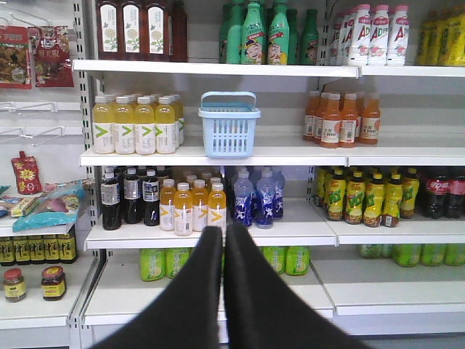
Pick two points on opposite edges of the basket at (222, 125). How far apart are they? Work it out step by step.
Real size ≈ 14.5 cm
Edge pixels: (202, 125), (256, 125)
Size in pixels = 256 - 202 = 54 px
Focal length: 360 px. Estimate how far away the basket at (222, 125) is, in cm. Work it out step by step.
Depth = focal length · real size / size in pixels = 360 · 14.5 / 54 = 96.7 cm
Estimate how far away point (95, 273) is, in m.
1.27
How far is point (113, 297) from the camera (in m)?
1.14
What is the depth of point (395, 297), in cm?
137.5
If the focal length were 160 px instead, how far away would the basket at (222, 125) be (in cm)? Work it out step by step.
Depth = focal length · real size / size in pixels = 160 · 14.5 / 54 = 43.0 cm
